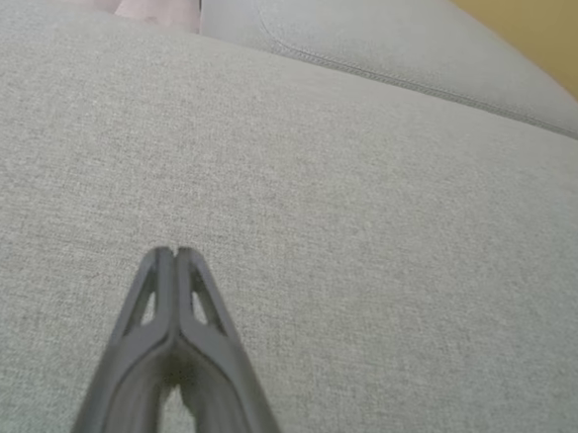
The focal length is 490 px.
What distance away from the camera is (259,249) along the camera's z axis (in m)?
0.216

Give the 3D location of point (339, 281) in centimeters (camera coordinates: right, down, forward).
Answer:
(2.1, 2.8, 22.1)

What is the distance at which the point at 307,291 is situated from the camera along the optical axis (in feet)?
0.686

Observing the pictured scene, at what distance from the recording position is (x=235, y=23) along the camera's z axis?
76.0 cm

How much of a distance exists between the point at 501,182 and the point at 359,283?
0.574 feet

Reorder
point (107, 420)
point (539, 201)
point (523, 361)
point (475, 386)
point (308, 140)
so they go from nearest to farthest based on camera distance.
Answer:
point (107, 420)
point (475, 386)
point (523, 361)
point (308, 140)
point (539, 201)

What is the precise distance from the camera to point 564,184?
0.396m

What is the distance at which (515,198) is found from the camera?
34.3cm

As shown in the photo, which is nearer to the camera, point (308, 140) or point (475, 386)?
point (475, 386)

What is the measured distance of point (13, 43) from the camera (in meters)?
0.282

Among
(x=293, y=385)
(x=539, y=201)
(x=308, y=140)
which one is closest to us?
(x=293, y=385)

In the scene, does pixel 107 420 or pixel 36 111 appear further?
pixel 36 111

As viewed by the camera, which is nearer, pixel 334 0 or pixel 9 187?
pixel 9 187

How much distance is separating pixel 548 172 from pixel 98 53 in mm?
336

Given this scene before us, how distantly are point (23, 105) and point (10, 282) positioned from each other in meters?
0.117

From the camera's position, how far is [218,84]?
1.078 feet

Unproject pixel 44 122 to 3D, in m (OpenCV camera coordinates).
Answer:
(-0.122, -0.049, 0.225)

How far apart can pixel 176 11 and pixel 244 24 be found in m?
1.095

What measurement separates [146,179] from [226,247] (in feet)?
0.170

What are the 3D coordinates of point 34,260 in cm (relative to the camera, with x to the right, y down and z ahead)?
(-9.4, 1.7, 16.5)

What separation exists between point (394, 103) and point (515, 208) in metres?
0.134

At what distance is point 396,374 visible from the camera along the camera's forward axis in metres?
0.198

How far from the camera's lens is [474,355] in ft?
0.727
